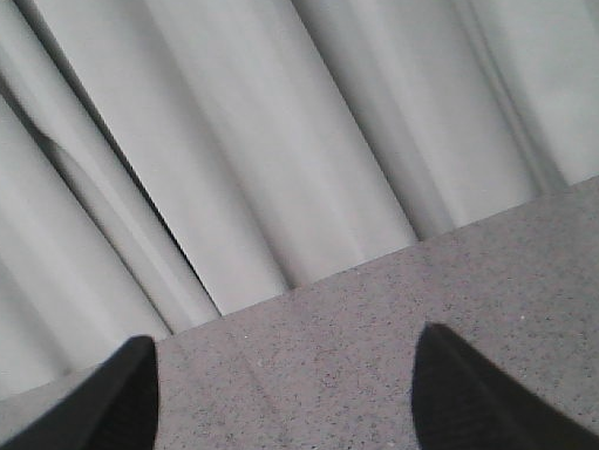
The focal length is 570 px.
extra depth of pixel (5, 401) over pixel (392, 209) (cm)	15.1
pixel (47, 149) compared to pixel (424, 34), nearer	pixel (424, 34)
z offset pixel (113, 339) from pixel (124, 67) (cm)	14.5
camera range to pixel (126, 144) (cm)	65.4
straight-line distance pixel (124, 67) to pixel (47, 149) (cm)	16.0
distance between pixel (5, 401) and pixel (424, 34) (cm)	73.6
spatial distance pixel (113, 339) to pixel (126, 144) (cm)	27.6
